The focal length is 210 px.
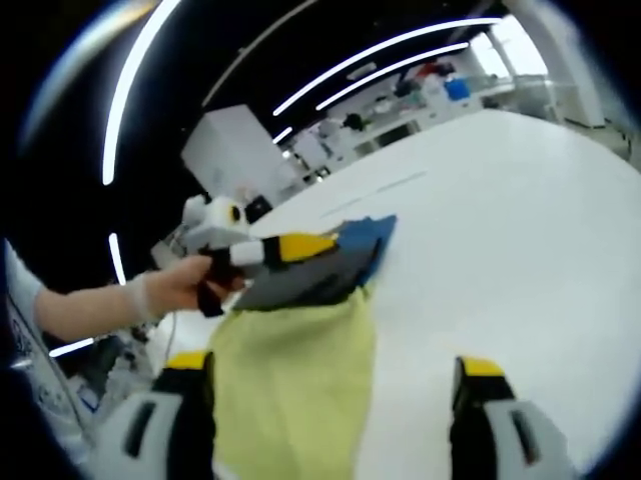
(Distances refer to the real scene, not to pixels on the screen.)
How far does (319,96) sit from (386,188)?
658.2cm

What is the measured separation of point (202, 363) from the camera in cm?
8.3

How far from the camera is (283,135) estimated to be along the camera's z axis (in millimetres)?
5004

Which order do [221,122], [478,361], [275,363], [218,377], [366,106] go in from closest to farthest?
[478,361], [275,363], [218,377], [221,122], [366,106]

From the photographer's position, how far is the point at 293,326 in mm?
251

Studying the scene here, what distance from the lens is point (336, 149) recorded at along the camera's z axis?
7.606ft

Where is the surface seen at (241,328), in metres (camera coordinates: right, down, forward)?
(-0.152, 0.121, 0.323)

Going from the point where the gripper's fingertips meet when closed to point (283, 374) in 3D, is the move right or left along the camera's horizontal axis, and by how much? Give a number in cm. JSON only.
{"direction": "left", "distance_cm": 6.1}

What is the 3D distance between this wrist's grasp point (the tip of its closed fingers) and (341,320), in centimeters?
8.5

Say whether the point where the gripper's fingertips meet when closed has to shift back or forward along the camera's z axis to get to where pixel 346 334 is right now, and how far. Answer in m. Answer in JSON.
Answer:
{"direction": "forward", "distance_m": 0.065}

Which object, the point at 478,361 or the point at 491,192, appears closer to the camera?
the point at 478,361

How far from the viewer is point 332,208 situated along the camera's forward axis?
0.571m

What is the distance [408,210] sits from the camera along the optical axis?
0.318m

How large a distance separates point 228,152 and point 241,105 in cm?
118.6

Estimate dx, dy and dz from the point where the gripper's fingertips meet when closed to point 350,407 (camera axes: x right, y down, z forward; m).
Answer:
(0.004, 0.060, 0.004)

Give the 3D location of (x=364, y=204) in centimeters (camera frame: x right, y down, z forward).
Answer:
(7.4, -11.9, 45.2)

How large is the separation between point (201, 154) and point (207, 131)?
16.31 inches

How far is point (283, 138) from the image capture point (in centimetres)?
503.5

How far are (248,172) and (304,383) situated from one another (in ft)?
10.049

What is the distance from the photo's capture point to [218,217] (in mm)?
225

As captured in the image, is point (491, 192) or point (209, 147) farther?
point (209, 147)

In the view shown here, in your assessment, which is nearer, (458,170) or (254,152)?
(458,170)

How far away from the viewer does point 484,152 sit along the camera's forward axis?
1.016ft

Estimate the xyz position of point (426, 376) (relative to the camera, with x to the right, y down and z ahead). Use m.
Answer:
(0.068, 0.084, 0.121)

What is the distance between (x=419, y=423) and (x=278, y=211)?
119.1 cm

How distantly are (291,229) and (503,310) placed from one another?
1.986ft

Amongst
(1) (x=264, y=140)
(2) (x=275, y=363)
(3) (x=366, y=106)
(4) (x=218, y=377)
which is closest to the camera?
(2) (x=275, y=363)
